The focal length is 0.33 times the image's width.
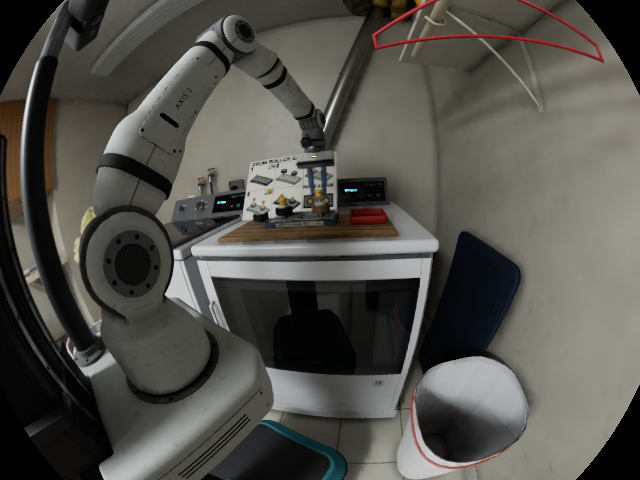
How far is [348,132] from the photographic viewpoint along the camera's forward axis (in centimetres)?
117.6

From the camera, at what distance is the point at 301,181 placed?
873 millimetres

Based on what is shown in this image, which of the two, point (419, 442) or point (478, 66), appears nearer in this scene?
point (419, 442)

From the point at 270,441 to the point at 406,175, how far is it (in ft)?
5.000

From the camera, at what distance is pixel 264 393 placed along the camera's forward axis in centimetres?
21.6

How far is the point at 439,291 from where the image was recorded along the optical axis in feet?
3.967

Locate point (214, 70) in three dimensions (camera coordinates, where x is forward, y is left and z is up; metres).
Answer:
(0.217, 0.158, 0.254)

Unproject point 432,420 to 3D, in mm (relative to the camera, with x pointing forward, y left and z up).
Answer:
(588, -490, -786)

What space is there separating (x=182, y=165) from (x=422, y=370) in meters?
2.281

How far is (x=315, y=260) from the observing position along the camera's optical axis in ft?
1.767

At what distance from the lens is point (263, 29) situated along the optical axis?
0.954 meters

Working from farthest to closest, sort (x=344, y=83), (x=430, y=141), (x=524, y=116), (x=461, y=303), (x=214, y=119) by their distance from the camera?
1. (x=214, y=119)
2. (x=430, y=141)
3. (x=344, y=83)
4. (x=461, y=303)
5. (x=524, y=116)

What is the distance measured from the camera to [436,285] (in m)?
1.270

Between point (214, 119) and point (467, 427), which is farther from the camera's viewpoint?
point (214, 119)

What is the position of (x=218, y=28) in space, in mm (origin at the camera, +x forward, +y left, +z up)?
(192, 166, 347)

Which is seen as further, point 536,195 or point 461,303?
point 461,303

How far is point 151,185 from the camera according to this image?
6.71 inches

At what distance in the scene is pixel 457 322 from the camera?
0.776 m

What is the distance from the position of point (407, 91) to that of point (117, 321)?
1548 mm

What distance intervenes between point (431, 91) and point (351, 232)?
1190mm

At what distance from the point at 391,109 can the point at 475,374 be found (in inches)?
55.50

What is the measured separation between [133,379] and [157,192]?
0.733 feet

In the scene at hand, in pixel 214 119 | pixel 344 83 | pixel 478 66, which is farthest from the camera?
pixel 214 119
